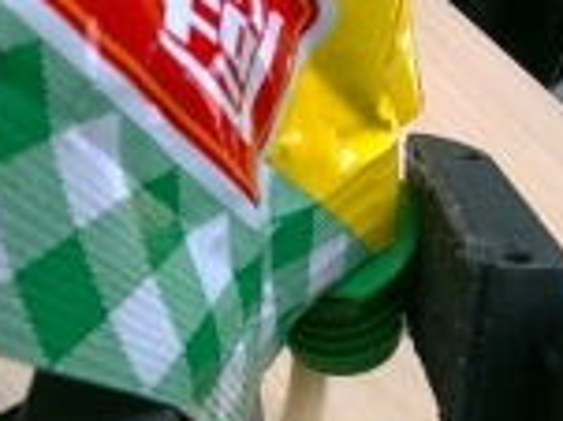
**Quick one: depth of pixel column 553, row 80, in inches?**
74.0 inches

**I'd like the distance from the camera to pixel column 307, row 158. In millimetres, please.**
88 millimetres

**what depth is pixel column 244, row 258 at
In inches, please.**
3.1 inches

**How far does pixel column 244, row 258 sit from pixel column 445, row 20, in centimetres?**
48.7 centimetres

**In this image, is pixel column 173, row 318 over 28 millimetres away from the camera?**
Yes

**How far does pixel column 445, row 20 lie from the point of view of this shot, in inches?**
21.1 inches

